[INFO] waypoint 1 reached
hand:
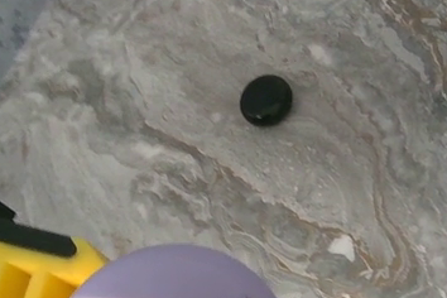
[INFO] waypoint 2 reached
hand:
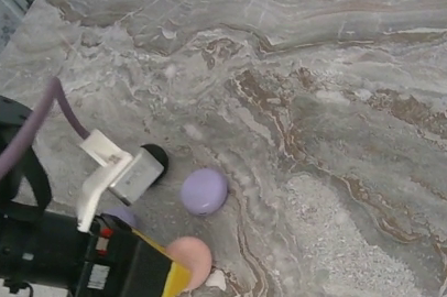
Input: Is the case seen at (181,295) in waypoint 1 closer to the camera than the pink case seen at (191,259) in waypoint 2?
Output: yes
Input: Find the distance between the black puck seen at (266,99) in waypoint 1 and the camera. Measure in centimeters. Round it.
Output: 44
